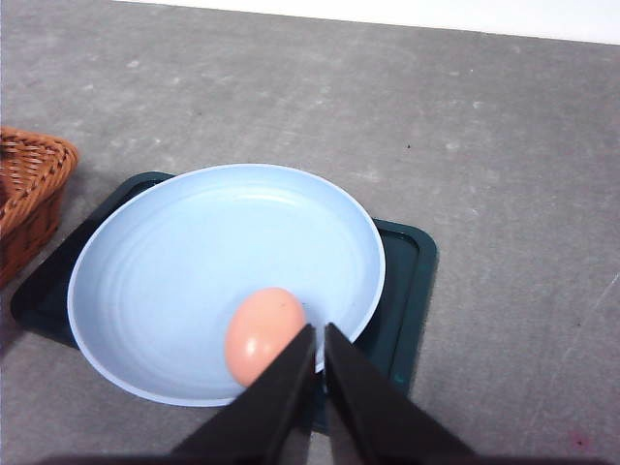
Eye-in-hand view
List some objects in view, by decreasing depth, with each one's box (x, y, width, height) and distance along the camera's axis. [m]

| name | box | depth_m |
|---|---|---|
| brown wicker basket | [0, 127, 78, 161] | 0.347 |
| light blue plate | [68, 165, 317, 241] | 0.298 |
| black tray | [11, 171, 426, 260] | 0.273 |
| orange egg-shaped object | [225, 288, 80, 99] | 0.235 |

